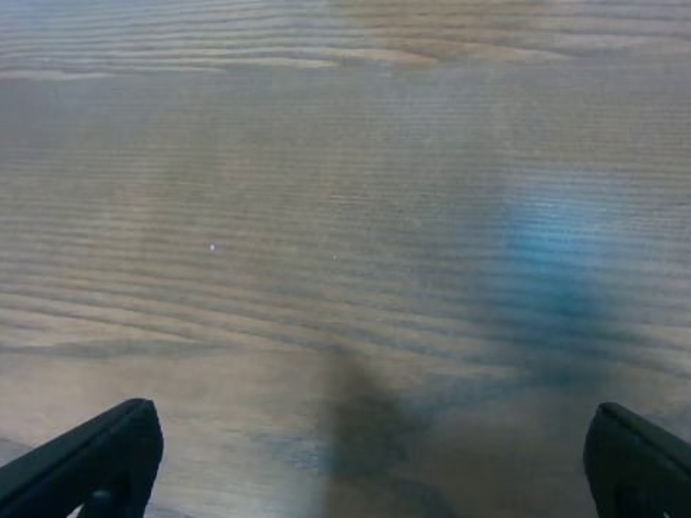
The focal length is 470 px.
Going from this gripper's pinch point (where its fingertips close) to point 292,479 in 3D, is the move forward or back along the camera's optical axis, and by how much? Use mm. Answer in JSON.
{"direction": "forward", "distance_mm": 80}

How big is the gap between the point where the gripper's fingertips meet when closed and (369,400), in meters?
0.092

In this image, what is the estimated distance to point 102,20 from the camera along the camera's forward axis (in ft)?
1.198

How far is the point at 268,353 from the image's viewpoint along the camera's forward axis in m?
0.203

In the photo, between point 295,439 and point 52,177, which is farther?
point 52,177

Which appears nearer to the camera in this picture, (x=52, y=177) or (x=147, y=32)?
(x=52, y=177)

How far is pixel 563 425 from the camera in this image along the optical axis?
16.6 centimetres

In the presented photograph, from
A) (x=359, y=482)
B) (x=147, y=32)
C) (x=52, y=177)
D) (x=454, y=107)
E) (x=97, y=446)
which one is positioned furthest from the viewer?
(x=147, y=32)

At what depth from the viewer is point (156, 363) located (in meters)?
0.211

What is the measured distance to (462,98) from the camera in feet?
0.835

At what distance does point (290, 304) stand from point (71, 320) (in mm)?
110

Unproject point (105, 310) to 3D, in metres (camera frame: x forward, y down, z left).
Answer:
(0.230, 0.025, 0.115)

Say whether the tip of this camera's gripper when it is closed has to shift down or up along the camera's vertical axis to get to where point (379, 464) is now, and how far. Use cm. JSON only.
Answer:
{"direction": "down", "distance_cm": 4.2}

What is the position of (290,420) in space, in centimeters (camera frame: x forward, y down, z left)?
(18.6, 6.4, 2.2)

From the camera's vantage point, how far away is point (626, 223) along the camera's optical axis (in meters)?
0.199

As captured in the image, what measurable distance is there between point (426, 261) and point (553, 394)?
75mm

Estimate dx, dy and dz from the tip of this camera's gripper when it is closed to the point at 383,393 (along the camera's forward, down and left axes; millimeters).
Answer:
(89, 19, -12)

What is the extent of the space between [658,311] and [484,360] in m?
0.072

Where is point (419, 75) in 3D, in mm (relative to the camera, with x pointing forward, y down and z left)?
(270, -107, -43)

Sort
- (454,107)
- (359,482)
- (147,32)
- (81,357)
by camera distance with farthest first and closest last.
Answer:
(147,32) → (454,107) → (81,357) → (359,482)

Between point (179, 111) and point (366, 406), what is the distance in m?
0.217

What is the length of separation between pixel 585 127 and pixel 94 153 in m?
0.280

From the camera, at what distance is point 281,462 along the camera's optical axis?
17.9 centimetres

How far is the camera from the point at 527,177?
22.1 centimetres

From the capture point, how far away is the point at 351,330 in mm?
200

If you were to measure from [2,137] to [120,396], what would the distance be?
218 mm
